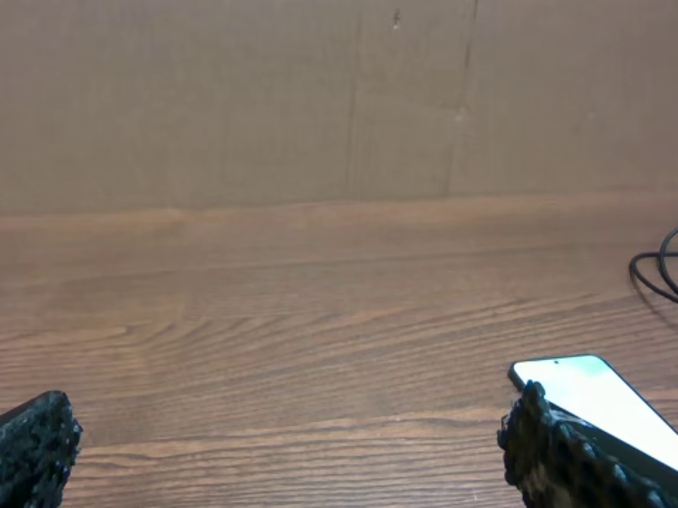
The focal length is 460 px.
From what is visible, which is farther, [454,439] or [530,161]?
[530,161]

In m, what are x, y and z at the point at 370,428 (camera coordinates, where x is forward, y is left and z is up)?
(0.305, -0.020, -0.115)

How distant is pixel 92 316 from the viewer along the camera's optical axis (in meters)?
0.386

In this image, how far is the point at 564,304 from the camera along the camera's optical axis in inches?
17.57

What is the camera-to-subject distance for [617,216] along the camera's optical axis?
24.98 inches

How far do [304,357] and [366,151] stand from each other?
34.5 cm

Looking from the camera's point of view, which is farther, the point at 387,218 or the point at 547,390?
the point at 387,218

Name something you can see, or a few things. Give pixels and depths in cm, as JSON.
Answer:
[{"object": "phone", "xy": [595, 402], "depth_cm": 32.9}]

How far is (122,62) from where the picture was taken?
0.505 m

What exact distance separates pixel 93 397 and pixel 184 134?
0.354 meters

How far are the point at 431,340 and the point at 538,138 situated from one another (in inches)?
16.37

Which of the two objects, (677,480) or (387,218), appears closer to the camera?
(677,480)

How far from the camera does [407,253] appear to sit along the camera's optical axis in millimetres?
518

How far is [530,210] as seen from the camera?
635mm

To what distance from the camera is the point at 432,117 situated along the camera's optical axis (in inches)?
24.35

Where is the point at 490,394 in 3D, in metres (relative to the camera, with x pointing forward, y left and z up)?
(0.340, -0.108, -0.101)

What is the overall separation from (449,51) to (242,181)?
0.308m

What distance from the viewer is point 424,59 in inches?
22.83
